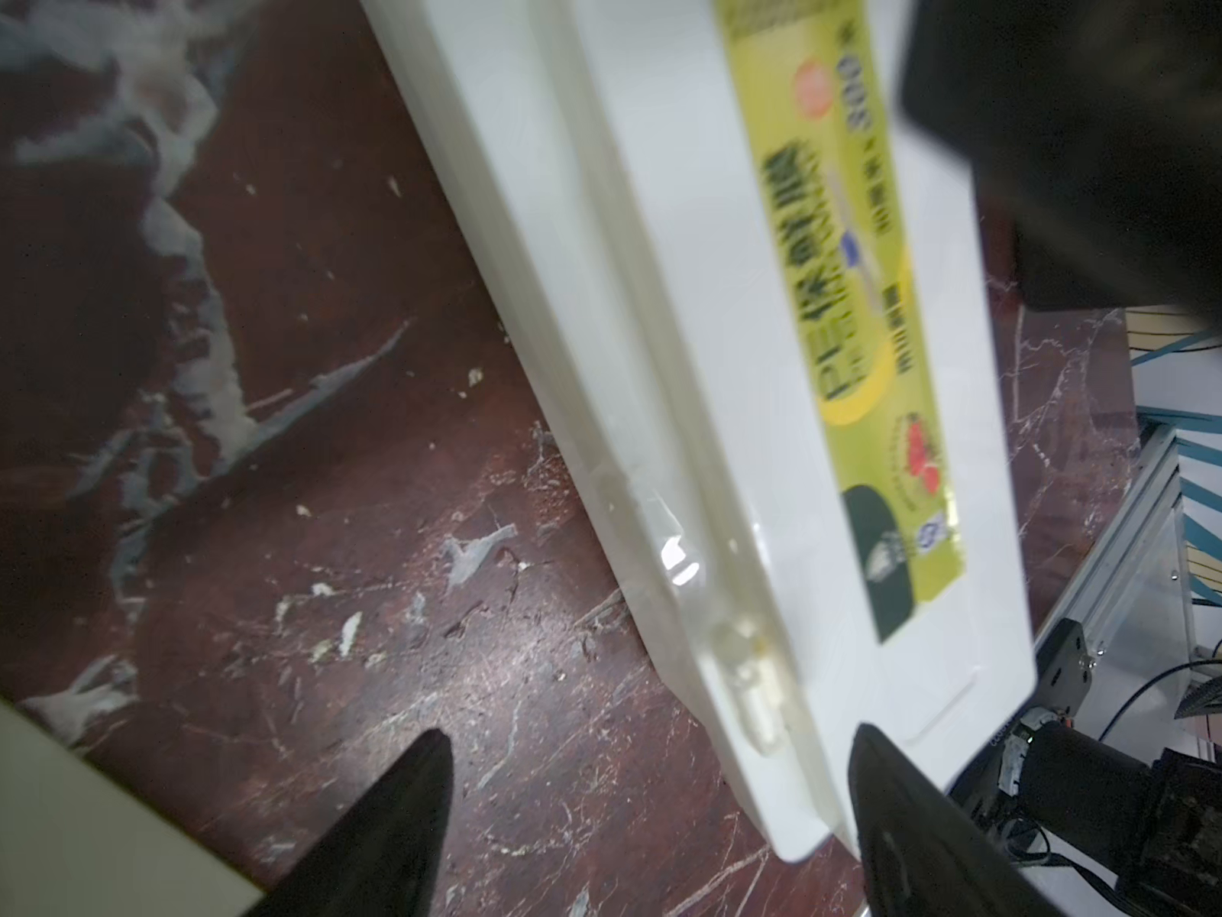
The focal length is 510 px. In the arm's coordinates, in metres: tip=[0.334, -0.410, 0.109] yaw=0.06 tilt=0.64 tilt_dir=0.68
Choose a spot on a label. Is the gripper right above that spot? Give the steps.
Label: pixel (800, 55)
Spot straight below the gripper: (510, 594)
Gap right in the picture ≈ 0.022 m
Gap up in the picture ≈ 0.112 m
Picture right, in the arm's axes = (cos(yaw), sin(yaw)) = (cos(0.06), sin(0.06)) = (0.998, 0.060)
Picture up, in the arm's axes = (-sin(yaw), cos(yaw)) = (-0.060, 0.998)
Move = gap right * picture right + gap up * picture up = 0.022 * (0.998, 0.060) + 0.112 * (-0.060, 0.998) = (0.015, 0.113) m
New position = tip + move = (0.334, -0.410) + (0.015, 0.113) = (0.349, -0.297) m
Distance to move = sqrt(0.015^2 + 0.113^2) = 0.114 m
Lined up (within 0.02 m)? 0.114 >= 0.02, so no
